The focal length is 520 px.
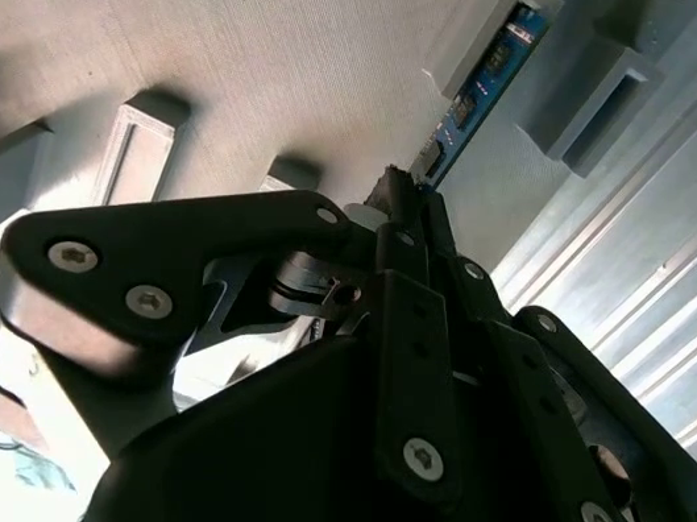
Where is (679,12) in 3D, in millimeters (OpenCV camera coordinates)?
(99, -74, 148)

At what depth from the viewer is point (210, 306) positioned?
3.88 inches

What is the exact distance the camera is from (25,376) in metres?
0.078

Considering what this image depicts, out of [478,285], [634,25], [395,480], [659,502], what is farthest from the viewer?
[634,25]

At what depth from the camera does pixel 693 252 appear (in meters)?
0.194

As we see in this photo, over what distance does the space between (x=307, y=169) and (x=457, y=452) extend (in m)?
0.124

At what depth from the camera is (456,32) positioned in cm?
15.0

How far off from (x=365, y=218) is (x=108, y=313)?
0.075 metres

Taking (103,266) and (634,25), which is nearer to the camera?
(103,266)

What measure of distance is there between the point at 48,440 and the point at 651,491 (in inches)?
3.85

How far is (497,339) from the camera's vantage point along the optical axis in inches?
3.81

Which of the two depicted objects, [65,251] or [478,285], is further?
[478,285]

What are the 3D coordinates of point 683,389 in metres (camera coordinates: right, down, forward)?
(0.152, 0.058, 0.230)

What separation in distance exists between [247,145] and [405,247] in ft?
0.260

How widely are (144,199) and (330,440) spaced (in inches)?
5.21

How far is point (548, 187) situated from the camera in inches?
6.93

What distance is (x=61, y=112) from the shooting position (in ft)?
0.557

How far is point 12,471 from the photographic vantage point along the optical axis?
4.853ft

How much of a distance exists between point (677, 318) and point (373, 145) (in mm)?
148

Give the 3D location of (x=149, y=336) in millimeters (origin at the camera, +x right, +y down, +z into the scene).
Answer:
(-27, 10, 72)

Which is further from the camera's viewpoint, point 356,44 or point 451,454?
point 356,44

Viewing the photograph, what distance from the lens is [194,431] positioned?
0.064 m

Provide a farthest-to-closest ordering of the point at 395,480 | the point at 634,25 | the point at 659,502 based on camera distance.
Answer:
the point at 634,25, the point at 659,502, the point at 395,480
